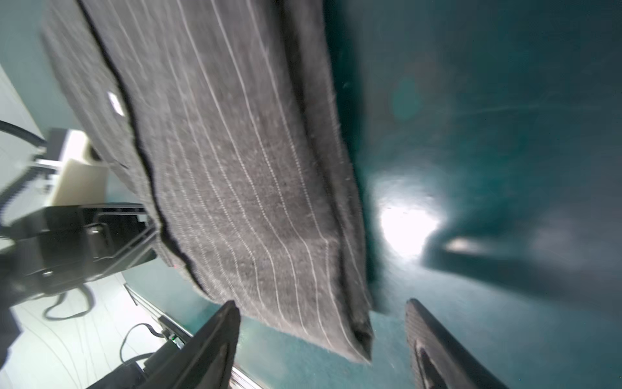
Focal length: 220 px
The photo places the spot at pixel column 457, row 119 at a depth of 7.9 cm.
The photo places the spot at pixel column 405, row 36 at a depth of 7.9 cm.
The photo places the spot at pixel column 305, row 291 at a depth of 13.3 cm.
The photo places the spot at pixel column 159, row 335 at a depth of 50.0 cm.
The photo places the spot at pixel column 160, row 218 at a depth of 18.9 cm.
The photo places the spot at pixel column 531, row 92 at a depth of 6.7 cm.
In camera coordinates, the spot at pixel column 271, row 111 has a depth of 9.3 cm.
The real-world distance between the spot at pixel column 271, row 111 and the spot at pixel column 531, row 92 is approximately 8.9 cm.
